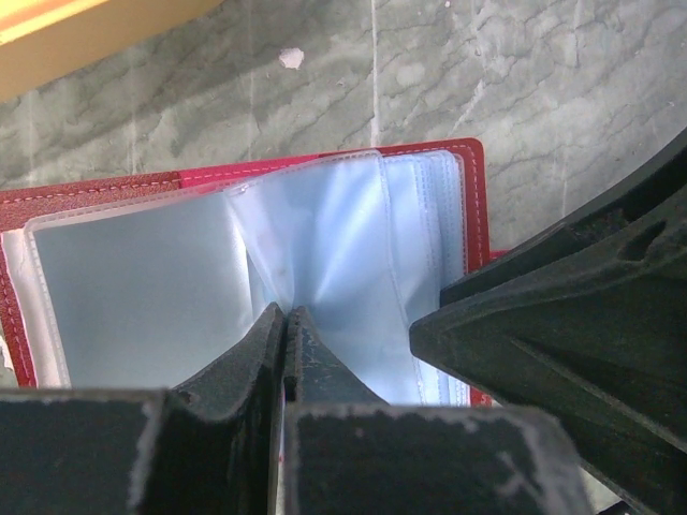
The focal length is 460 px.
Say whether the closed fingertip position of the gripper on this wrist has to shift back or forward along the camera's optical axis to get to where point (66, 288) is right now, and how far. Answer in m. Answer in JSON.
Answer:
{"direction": "back", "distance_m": 0.026}

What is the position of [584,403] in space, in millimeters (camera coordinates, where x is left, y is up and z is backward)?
(-56, -34, -112)

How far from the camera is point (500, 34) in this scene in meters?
0.16

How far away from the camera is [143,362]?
0.13 meters

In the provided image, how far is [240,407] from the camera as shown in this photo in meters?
0.07

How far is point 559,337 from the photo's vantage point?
4.28 inches

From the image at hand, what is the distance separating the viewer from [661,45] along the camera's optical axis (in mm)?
180

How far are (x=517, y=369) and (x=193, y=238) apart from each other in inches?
3.79

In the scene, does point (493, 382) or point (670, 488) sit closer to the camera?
point (670, 488)

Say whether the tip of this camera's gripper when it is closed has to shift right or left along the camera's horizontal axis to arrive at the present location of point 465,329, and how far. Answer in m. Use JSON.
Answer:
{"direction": "right", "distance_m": 0.050}

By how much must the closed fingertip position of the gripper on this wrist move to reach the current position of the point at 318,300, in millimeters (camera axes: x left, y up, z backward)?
(-9, 4, 0)

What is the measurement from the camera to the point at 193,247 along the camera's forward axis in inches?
5.33

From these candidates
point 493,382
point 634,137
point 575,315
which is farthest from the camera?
point 634,137

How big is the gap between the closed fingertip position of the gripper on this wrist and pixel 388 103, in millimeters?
77

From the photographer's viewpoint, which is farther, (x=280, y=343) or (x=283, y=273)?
(x=283, y=273)

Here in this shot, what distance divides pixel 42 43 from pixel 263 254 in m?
0.08

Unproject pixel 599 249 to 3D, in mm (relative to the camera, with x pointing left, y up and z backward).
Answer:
(-51, 2, -97)

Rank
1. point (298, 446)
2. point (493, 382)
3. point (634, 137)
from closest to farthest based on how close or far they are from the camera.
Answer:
point (298, 446), point (493, 382), point (634, 137)

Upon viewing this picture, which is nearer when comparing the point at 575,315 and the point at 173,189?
the point at 575,315

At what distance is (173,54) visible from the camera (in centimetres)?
13.4

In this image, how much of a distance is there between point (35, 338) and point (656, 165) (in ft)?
0.56

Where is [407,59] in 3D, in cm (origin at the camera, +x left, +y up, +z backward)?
(-2.1, 6.5, -15.4)

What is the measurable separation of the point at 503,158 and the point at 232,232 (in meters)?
0.10

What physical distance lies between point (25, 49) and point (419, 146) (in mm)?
113

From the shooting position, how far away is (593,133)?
17.8 cm

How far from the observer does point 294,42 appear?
143 millimetres
